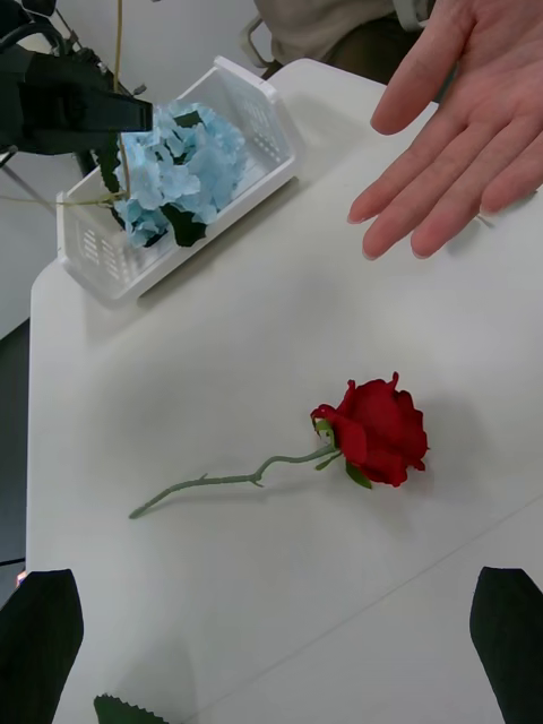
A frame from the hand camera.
Q: Which is the far one, the point at [198, 209] or the point at [148, 473]?
1) the point at [198, 209] 2) the point at [148, 473]
A: 1)
Q: Which is the far one, the point at [282, 298] or the point at [393, 325]?
1) the point at [282, 298] 2) the point at [393, 325]
A: 1)
Q: From the camera, how far is the point at [182, 329]?
1) 0.593 meters 2) 0.288 meters
A: 1)
Q: Give the depth of the point at [306, 206] relative to the camera.
1) 1.234 meters 2) 0.597 meters
A: 2)
